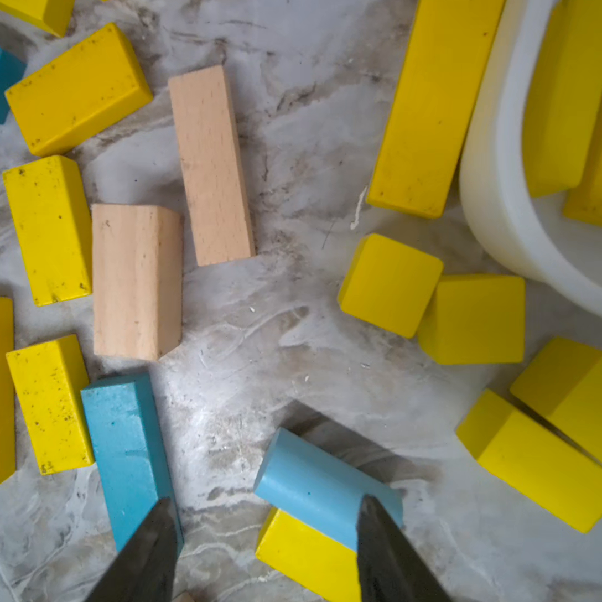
(1) left/right distance from the fingertips to the light blue block at pixel [315, 476]
(in metres)
Solution: Right by 0.019m
(2) Along the approach vector, what's the offset from the TCP to the light blue block at pixel [315, 476] in metres?
Solution: Approximately 0.047m
